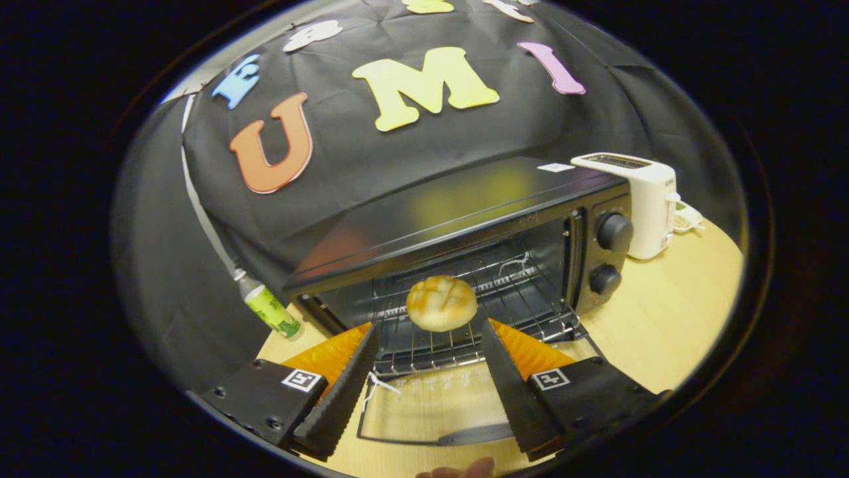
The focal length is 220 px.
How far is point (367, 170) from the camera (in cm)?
48.4
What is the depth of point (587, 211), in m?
0.128
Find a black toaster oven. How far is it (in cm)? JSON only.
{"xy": [514, 224], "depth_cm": 13.3}
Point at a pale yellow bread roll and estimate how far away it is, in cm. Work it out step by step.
Pixel: (440, 297)
Endpoints: (407, 311), (474, 294)
Size in the image = sqrt((474 - 407)^2 + (311 - 294)^2) = 69 px
Physical size: about 6.9 cm
Depth = focal length * physical size / size in the image = 220 * 6.9 / 69 = 22.0 cm
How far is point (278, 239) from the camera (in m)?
0.527
